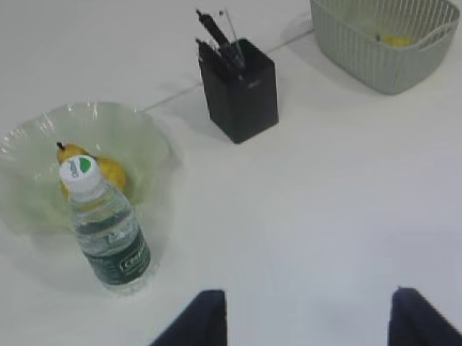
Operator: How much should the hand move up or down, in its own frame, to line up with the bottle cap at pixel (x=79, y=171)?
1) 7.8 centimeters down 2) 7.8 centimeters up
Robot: 1) 7.8 centimeters down
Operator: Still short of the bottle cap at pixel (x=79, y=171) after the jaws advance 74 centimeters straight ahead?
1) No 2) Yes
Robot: 1) No
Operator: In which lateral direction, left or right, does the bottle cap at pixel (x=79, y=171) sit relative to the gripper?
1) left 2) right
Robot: 1) left
